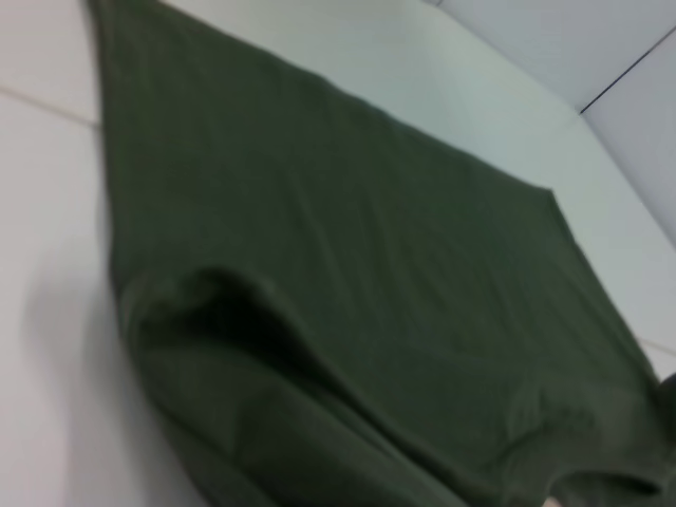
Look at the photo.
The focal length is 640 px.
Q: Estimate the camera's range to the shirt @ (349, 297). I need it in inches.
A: Its depth is about 13.8 inches.
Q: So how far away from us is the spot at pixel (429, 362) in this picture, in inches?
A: 14.2 inches or so.
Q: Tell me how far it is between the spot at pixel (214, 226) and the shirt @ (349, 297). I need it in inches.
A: It's about 3.3 inches.
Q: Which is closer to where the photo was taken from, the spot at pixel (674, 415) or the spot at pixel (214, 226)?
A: I'd say the spot at pixel (214, 226).
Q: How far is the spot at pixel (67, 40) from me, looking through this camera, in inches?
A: 13.3 inches, roughly.
